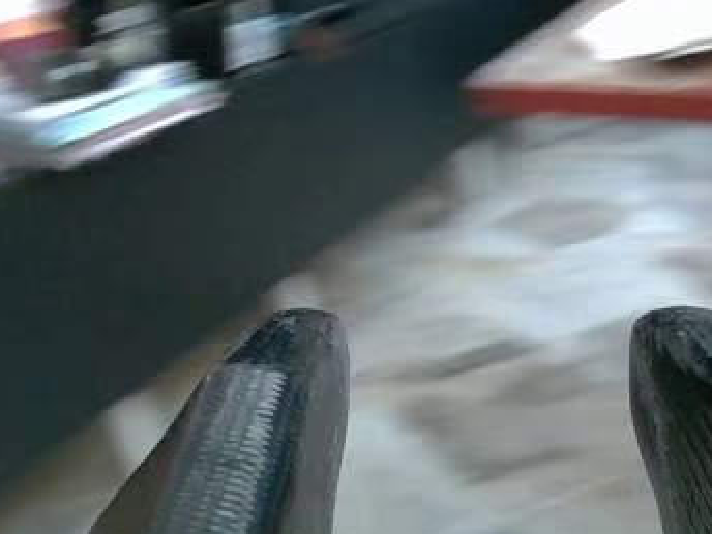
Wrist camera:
[INFO] more remote of the surface at (284, 429) and the surface at (487, 102): The surface at (487, 102).
[INFO] more distant: the surface at (615, 77) or the surface at (698, 510): The surface at (615, 77).
[INFO] nearer the camera, the surface at (684, 48) or the surface at (220, 377): The surface at (220, 377).
[INFO] the surface at (483, 85) camera distance: 0.523 metres.
[INFO] Euclidean distance the surface at (220, 377) to the surface at (684, 48): 0.470 metres.
